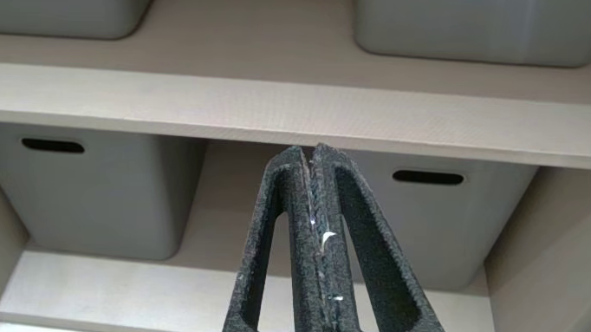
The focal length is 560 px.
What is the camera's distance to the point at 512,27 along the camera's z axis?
1.665 ft

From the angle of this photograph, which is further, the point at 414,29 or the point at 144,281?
the point at 144,281

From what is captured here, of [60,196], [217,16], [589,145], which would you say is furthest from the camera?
[60,196]

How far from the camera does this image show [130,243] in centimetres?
81.2

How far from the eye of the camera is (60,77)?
1.707 ft

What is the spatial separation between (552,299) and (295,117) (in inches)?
15.09

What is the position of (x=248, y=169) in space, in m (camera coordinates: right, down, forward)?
(-0.089, 0.006, 0.991)

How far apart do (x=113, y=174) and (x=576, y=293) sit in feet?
1.781

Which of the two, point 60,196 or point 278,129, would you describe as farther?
point 60,196

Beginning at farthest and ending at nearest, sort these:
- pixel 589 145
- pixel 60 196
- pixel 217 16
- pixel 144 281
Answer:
pixel 144 281, pixel 60 196, pixel 217 16, pixel 589 145

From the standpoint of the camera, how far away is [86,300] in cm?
80.7

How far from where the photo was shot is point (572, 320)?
602 mm

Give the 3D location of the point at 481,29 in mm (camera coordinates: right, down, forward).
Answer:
(164, -122, 511)

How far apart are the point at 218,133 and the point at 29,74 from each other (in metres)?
0.199

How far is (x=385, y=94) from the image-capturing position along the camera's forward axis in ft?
1.698

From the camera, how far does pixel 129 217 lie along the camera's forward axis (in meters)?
0.759

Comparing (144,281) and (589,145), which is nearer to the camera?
(589,145)

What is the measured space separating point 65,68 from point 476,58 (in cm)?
39.3

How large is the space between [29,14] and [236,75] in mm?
213

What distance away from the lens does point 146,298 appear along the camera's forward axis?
81.5cm

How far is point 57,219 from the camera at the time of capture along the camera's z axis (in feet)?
2.555

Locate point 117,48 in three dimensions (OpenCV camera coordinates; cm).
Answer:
(-18.0, -11.7, 55.0)

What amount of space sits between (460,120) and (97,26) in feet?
1.170
